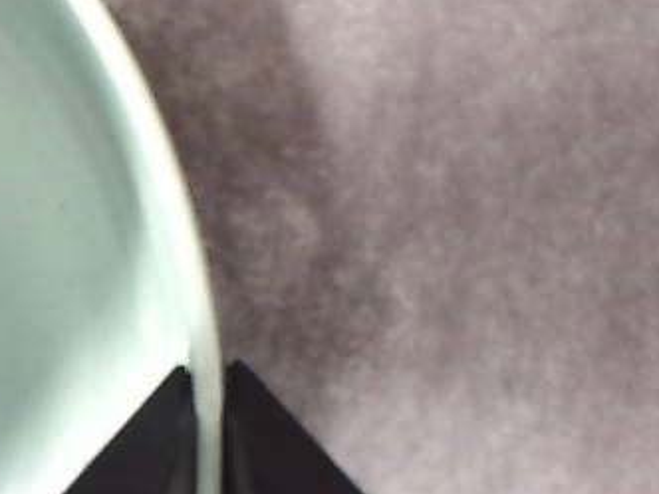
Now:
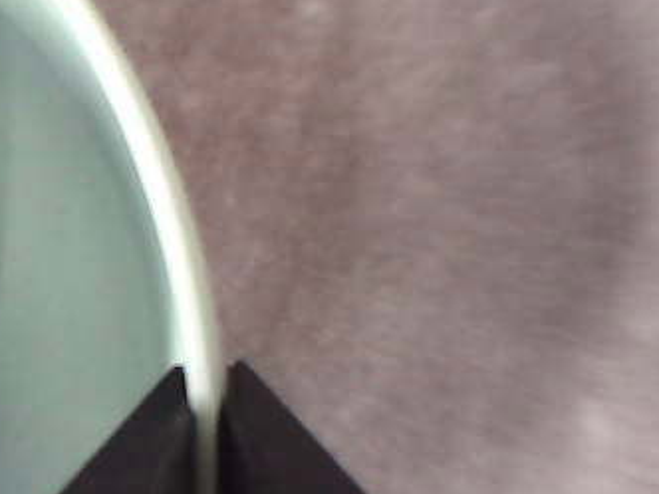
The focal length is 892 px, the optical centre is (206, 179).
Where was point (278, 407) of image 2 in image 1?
on the gripper
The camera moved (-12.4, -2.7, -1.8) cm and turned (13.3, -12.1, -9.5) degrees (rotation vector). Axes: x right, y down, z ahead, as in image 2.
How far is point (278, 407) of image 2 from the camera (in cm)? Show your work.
In image 1: it moves with the camera, so can't triangulate
Depth: about 10.7 cm
